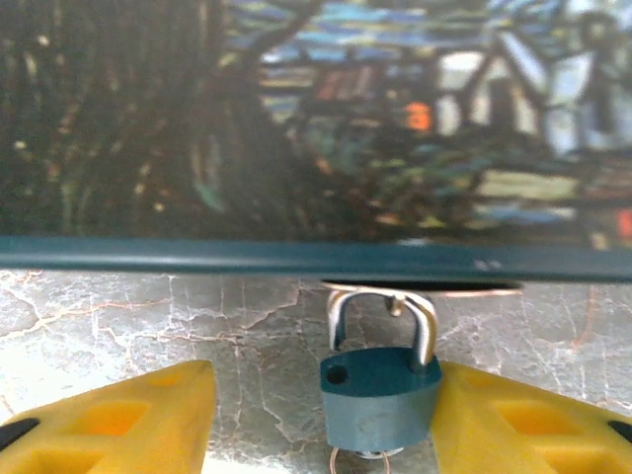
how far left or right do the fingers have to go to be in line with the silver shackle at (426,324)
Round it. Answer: 2 cm to the right.
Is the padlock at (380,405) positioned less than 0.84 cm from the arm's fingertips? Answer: No.
